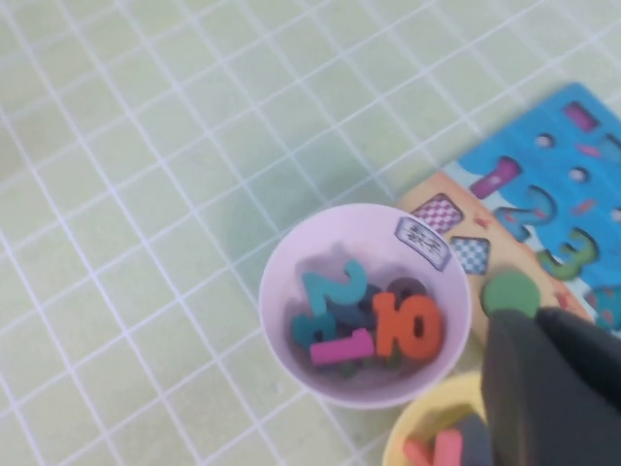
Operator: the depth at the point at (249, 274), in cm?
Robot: 39.6 centimetres
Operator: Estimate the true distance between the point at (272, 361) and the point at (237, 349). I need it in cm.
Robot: 2.4 centimetres
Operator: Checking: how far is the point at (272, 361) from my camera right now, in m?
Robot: 0.372 metres
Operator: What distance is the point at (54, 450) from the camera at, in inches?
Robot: 14.1 inches
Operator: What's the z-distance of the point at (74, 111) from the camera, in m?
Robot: 0.455 metres
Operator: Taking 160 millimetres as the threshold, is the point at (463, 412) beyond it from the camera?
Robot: Yes
